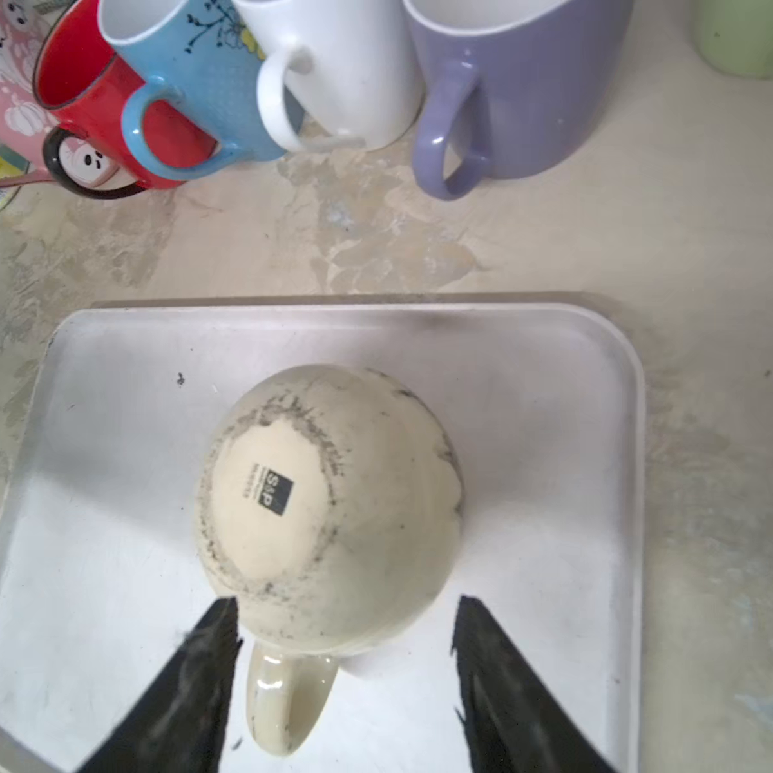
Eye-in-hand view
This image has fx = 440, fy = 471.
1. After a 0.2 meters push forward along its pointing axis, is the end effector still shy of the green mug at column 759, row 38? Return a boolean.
False
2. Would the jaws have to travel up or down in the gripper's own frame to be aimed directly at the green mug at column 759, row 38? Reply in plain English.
In the gripper's frame, pointing straight at the green mug at column 759, row 38 requires the gripper to move up.
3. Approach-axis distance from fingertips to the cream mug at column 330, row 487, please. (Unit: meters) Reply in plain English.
0.039 meters along the approach axis.
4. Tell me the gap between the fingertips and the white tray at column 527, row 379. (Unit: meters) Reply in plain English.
Around 0.143 meters, I'd say.
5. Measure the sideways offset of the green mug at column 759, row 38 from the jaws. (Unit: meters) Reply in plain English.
For the green mug at column 759, row 38: 0.170 meters to the right.
